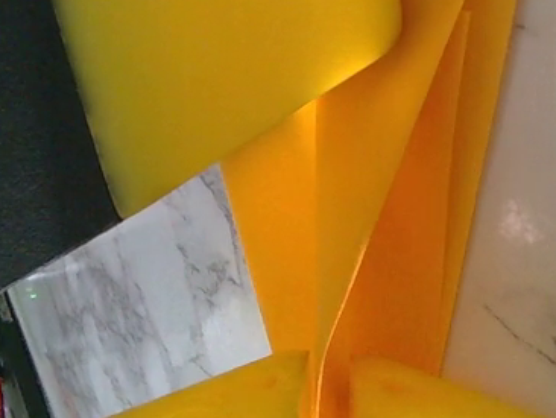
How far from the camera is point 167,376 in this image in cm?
18.5

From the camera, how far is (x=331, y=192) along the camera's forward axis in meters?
0.090

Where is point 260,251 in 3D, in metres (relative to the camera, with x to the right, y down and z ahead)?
(-0.003, 0.008, 0.111)

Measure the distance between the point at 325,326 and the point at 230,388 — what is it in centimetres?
1.8

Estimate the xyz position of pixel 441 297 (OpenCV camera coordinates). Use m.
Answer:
(0.022, 0.012, 0.082)

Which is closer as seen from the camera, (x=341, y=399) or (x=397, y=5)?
(x=397, y=5)

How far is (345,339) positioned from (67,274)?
20.2 cm

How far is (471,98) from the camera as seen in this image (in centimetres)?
7.1

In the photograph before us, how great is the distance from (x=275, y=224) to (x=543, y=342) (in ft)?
0.163

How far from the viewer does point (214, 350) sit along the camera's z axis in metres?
0.153

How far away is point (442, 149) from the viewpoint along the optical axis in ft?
0.245

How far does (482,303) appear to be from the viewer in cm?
7.8

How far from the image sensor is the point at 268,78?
0.209ft

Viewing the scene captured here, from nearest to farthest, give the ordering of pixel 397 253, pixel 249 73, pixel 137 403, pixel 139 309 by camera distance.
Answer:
pixel 249 73
pixel 397 253
pixel 139 309
pixel 137 403

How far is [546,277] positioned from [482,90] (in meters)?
0.023

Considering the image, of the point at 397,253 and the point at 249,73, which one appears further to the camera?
the point at 397,253

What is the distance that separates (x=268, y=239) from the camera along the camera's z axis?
109 mm

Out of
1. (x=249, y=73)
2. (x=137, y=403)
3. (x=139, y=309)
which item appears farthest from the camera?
(x=137, y=403)

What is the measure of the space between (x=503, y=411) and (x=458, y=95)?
38 mm

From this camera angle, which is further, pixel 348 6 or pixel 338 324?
pixel 338 324

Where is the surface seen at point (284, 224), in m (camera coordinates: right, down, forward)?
(0.001, 0.003, 0.105)

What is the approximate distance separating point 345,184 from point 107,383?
0.188 m

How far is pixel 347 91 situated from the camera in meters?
0.082
